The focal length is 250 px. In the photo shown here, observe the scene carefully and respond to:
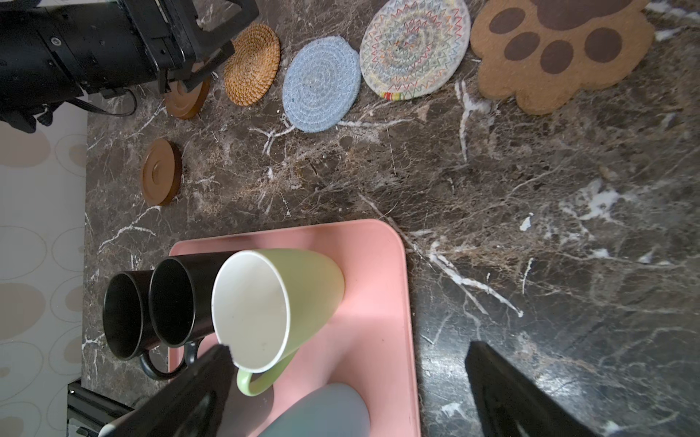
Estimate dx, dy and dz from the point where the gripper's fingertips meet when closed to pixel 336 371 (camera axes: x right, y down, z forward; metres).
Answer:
(-0.013, 0.104, 0.166)

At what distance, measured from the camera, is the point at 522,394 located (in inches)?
2.62

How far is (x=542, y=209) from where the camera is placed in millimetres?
192

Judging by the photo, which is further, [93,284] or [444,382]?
[93,284]

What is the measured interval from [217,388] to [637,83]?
299mm

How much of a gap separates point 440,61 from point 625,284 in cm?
21.5

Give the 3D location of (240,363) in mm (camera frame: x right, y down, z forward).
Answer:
(-81, 102, 182)

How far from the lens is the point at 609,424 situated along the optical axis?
169 mm

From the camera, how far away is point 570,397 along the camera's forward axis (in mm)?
179

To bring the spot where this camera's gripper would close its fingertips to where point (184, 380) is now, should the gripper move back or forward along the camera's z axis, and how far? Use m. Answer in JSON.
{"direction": "back", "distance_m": 0.022}

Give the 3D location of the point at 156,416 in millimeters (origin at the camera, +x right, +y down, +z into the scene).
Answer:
(-48, 46, 60)

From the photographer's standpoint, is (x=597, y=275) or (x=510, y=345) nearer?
(x=597, y=275)

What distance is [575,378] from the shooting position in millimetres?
178

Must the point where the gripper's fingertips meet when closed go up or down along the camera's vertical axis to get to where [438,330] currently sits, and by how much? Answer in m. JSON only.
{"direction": "down", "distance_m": 0.045}

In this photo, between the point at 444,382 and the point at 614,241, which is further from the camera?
the point at 444,382

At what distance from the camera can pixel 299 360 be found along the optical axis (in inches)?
11.12

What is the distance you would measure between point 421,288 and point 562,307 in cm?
10.3

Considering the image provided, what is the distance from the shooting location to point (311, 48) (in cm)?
29.4

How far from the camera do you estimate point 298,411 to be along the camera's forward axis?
204mm

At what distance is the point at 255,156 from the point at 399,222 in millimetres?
217

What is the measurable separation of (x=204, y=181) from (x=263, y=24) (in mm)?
229

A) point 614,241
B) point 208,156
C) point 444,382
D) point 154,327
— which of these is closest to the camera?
point 614,241

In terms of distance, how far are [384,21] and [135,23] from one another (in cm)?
21.6

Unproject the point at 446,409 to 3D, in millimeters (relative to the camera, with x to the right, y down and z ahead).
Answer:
(85, 158, 215)

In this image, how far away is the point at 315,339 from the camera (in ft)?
0.898

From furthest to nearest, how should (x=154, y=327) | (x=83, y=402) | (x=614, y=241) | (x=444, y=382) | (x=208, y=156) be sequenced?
(x=83, y=402)
(x=208, y=156)
(x=154, y=327)
(x=444, y=382)
(x=614, y=241)

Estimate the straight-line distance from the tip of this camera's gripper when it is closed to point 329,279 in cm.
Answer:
13.5
